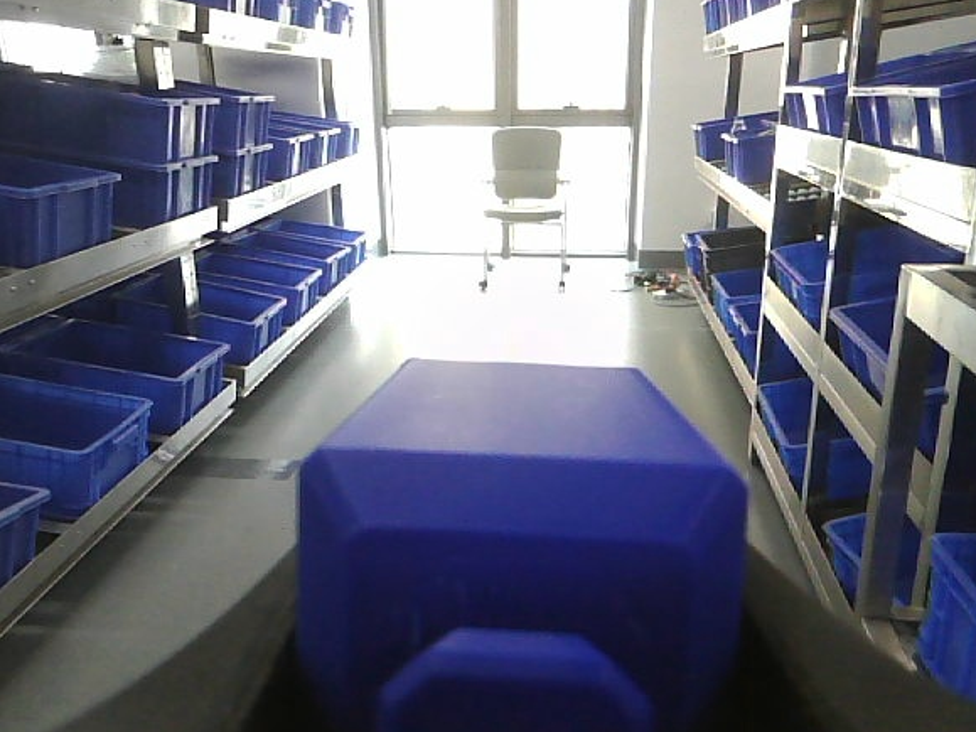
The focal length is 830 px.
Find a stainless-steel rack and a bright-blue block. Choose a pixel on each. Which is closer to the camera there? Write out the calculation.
Stainless-steel rack: at (10, 297), depth ~ 155.3 cm
Bright-blue block: at (535, 498), depth ~ 7.8 cm
Comparison: 7.8 < 155.3
Closer to the camera: bright-blue block
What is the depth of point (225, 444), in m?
2.711
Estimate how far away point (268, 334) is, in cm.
291.6
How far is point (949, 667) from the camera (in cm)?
102.8
